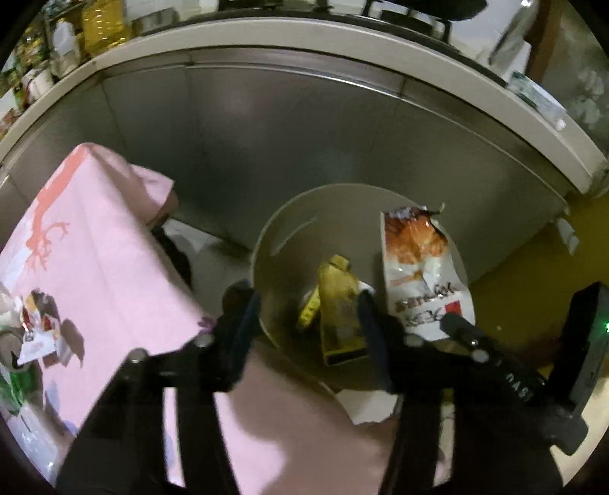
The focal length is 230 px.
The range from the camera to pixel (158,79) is 0.30 metres.
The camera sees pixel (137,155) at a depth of 0.52 metres.
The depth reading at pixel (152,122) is 0.40 metres.
